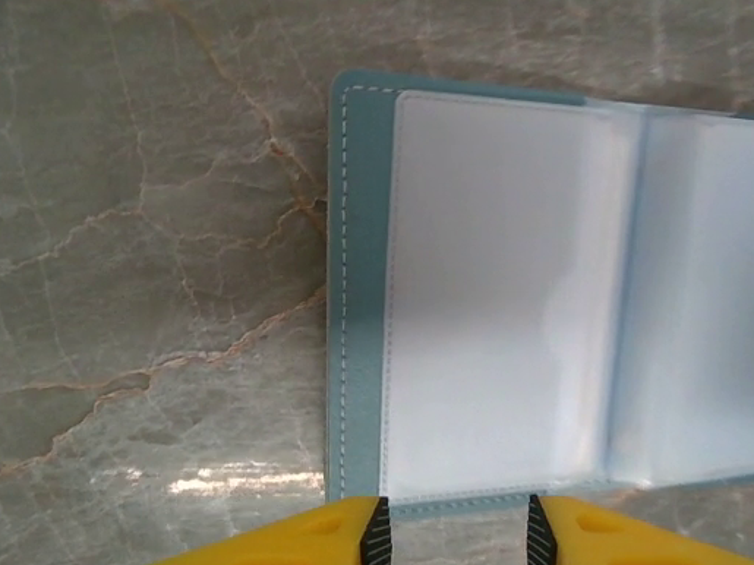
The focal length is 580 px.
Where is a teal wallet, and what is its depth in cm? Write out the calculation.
Position in the image: (590, 293)
Opposite edges: (625, 487), (629, 105)
Span in the image = √((629 - 625)² + (487 - 105)²) = 382 px
Real span ≈ 10.1 cm
Depth = focal length · real span / span in the image = 580 · 10.1 / 382 = 15.3 cm
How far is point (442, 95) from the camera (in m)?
0.124
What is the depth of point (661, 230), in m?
0.142
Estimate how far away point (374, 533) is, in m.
0.080
